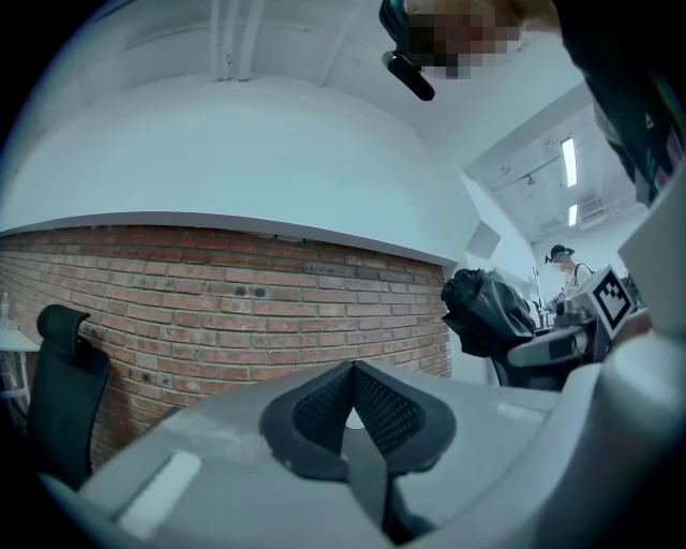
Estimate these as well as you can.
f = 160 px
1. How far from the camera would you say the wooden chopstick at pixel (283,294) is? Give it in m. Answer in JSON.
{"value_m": null}
